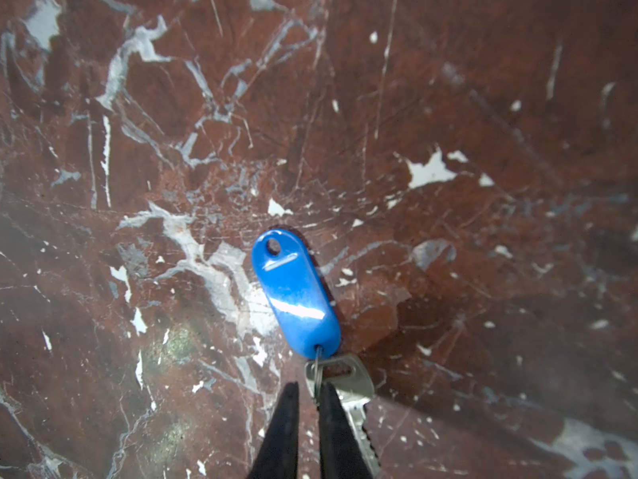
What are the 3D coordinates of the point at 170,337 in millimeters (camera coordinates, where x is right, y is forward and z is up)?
(-72, 125, -44)

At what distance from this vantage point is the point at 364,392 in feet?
0.332

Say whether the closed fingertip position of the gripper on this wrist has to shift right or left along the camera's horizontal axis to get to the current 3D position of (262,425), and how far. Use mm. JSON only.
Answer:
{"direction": "left", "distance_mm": 20}

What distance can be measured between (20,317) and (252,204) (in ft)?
0.598

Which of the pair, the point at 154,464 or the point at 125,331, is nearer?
the point at 125,331

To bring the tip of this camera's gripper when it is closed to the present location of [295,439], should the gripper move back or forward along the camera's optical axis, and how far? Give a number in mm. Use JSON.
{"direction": "back", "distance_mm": 24}

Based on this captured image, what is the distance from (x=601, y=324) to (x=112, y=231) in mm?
179

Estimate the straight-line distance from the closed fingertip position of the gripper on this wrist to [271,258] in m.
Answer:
0.046

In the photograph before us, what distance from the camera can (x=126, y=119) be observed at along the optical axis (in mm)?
103

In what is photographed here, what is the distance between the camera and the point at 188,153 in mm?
99

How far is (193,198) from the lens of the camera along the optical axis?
10.3 cm

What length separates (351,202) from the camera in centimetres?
8.8

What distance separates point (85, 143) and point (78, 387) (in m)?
0.141

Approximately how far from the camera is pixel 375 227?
0.287ft

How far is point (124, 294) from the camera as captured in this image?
12.7 centimetres

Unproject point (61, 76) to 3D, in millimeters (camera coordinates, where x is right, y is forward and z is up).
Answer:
(-107, 107, 63)

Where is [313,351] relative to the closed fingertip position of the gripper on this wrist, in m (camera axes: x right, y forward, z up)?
(0.004, 0.006, 0.012)

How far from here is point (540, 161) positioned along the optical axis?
7.2cm

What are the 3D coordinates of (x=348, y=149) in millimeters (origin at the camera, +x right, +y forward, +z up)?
(9, 84, 26)

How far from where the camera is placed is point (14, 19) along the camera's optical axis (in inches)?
4.18

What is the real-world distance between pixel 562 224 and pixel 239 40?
106 mm

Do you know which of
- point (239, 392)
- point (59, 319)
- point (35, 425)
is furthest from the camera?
point (35, 425)

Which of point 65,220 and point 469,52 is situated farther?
point 65,220

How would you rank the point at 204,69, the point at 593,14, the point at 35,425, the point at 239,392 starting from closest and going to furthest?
the point at 593,14 < the point at 204,69 < the point at 239,392 < the point at 35,425

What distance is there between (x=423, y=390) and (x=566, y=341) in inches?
1.72

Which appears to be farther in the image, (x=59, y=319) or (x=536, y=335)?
(x=59, y=319)

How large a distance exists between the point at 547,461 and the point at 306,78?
0.451 feet
